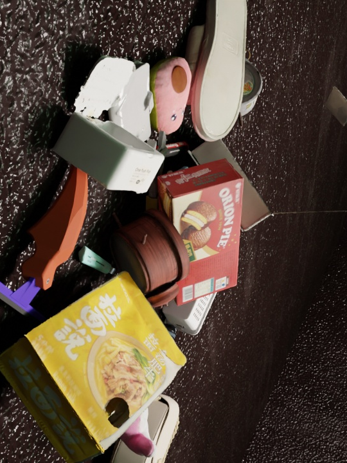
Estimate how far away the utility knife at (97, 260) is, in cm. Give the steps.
Opposite edges: (79, 249), (113, 274)
Real size across the line of sight: about 6.0 cm
Size in pixels = sqrt((113 - 79)^2 + (274 - 249)^2) = 42 px
Focal length: about 590 px
Distance = focal length * real size / size in pixels = 590 * 6.0 / 42 = 84.3 cm
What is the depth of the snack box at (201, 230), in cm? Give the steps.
Opposite edges: (195, 165), (217, 292)
Real size across the line of sight: about 20.1 cm
Size in pixels = sqrt((217 - 195)^2 + (292 - 165)^2) = 129 px
Distance = focal length * real size / size in pixels = 590 * 20.1 / 129 = 91.9 cm
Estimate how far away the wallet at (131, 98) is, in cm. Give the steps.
Opposite edges: (144, 63), (144, 141)
Real size across the line of sight: about 10.5 cm
Size in pixels = 141 - 63 = 78 px
Distance = focal length * real size / size in pixels = 590 * 10.5 / 78 = 79.4 cm
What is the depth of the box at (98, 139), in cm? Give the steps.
Opposite edges: (149, 65), (95, 180)
Real size across the line of sight: about 15.1 cm
Size in pixels = sqrt((149 - 95)^2 + (180 - 65)^2) = 127 px
Distance = focal length * real size / size in pixels = 590 * 15.1 / 127 = 70.1 cm
